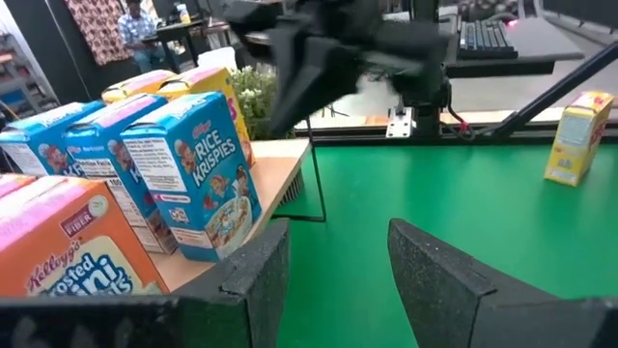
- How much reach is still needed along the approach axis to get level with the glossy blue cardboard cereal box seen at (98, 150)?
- 4.7 inches
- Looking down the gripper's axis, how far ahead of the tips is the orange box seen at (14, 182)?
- 2.1 inches
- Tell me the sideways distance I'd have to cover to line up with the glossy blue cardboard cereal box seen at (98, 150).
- 6.5 inches to the left
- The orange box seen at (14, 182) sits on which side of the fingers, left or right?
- left
